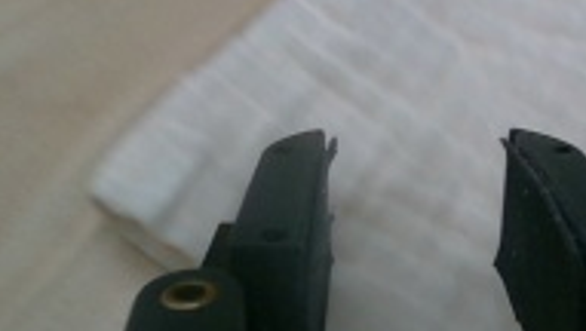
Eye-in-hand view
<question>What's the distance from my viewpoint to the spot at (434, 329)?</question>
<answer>12.1 cm</answer>
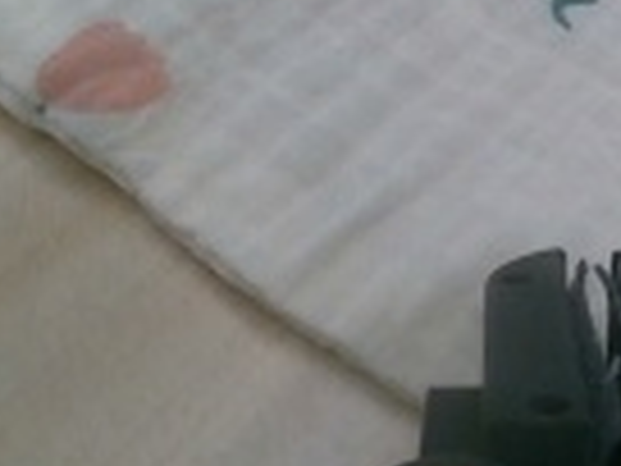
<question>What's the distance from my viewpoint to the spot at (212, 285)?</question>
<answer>12.4 cm</answer>
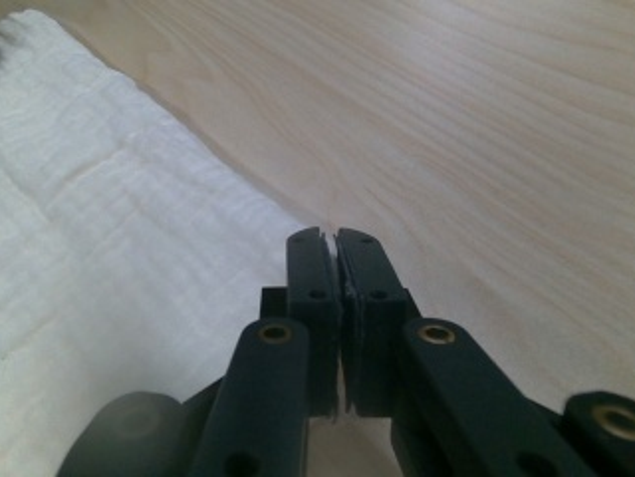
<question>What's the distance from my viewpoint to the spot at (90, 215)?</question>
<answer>15.8 cm</answer>
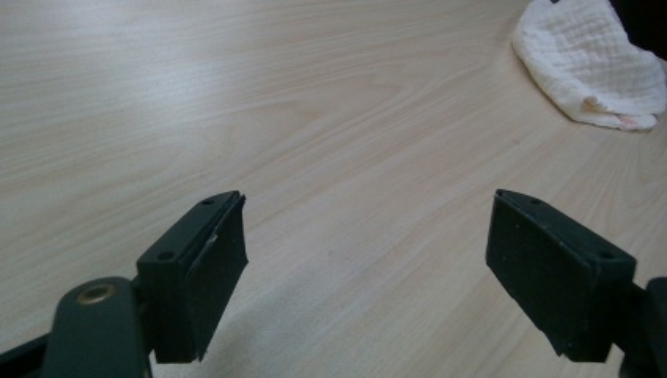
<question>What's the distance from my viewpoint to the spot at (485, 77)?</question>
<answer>30.1 cm</answer>
